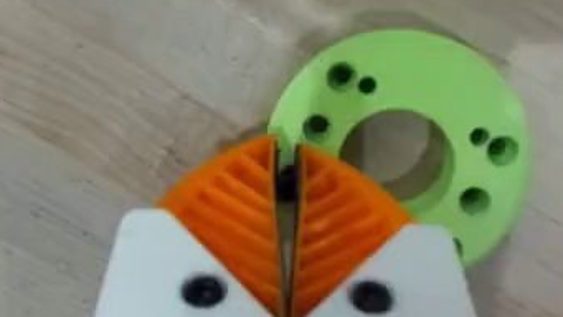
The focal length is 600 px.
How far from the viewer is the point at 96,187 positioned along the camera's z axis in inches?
9.34

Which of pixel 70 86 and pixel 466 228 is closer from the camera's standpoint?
pixel 466 228

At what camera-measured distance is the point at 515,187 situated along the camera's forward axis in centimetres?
20.3

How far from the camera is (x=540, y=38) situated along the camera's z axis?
212mm

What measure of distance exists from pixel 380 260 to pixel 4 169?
0.161 metres

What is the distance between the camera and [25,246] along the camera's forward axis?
0.804 feet

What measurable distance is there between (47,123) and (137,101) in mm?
38

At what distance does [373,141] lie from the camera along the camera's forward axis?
221 millimetres

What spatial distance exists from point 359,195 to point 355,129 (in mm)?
50

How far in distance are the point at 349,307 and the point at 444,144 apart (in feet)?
0.299

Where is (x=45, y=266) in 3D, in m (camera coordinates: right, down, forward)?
(-0.096, 0.044, 0.246)

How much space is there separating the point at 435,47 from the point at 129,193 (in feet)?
0.417

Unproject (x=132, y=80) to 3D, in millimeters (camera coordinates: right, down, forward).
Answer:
(-56, -30, 227)

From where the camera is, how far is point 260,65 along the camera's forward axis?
222 mm

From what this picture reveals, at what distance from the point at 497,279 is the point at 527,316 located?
1.8 centimetres

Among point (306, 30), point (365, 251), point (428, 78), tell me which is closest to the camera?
point (365, 251)

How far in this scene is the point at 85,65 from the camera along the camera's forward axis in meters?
0.228

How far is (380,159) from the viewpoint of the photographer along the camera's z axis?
22.2 centimetres

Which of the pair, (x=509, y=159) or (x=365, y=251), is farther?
(x=509, y=159)

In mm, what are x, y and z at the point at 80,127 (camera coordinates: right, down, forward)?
(-78, -12, 233)

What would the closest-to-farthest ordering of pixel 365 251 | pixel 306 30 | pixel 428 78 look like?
pixel 365 251 < pixel 428 78 < pixel 306 30

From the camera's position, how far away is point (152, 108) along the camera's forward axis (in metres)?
0.229

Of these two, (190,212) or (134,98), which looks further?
(134,98)
